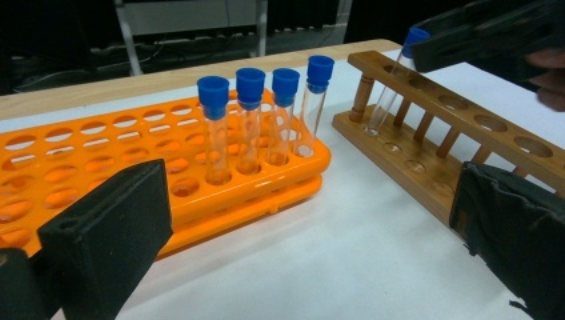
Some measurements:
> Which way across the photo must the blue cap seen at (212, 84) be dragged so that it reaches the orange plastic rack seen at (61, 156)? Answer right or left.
left
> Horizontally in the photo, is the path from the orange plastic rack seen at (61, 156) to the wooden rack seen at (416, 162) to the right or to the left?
right
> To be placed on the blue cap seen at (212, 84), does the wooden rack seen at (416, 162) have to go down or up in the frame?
up
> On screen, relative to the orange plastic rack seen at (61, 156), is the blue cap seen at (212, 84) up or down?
up
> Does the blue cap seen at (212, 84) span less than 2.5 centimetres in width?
yes
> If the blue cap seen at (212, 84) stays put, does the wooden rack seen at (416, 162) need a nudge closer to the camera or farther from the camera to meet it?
closer
